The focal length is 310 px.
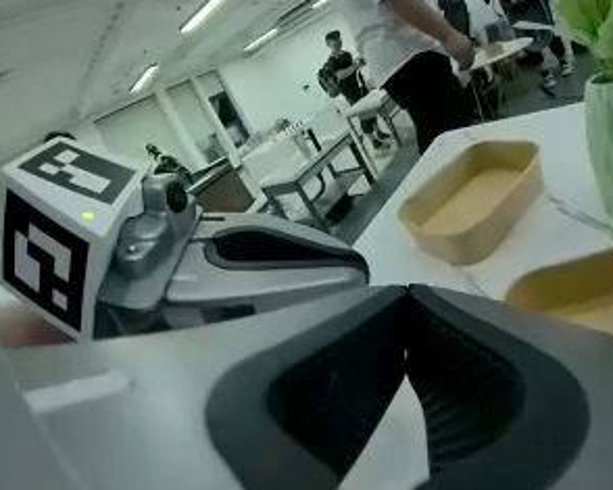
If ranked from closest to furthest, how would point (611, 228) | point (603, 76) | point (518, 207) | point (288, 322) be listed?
point (288, 322) < point (603, 76) < point (611, 228) < point (518, 207)

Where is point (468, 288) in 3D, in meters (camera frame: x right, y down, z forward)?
(0.137, 0.045, 0.262)

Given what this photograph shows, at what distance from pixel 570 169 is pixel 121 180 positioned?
16.12 inches

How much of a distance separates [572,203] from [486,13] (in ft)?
11.694

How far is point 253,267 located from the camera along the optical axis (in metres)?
0.179

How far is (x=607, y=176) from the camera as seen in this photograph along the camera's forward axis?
0.171m

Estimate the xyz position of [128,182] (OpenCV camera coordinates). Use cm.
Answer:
(-10.1, -2.9, 17.8)

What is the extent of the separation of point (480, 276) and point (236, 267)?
0.679ft

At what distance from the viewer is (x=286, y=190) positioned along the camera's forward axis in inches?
80.29

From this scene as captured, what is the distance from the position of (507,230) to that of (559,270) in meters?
0.111

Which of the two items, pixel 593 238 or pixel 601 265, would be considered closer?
pixel 601 265

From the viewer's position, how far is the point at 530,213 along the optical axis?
0.270 metres

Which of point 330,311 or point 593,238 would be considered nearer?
point 330,311

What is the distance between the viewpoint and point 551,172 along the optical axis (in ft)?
0.944

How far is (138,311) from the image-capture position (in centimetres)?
14.8

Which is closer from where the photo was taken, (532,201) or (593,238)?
(593,238)

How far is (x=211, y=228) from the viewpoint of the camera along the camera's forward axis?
0.212 m

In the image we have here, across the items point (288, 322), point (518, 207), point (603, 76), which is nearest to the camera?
point (288, 322)

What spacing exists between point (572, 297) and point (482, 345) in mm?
171

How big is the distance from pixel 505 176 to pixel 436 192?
93 mm

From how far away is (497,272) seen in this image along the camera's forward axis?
254 millimetres

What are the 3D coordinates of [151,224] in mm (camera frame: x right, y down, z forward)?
(-86, -8, 181)

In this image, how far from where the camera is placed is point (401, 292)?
0.106 meters
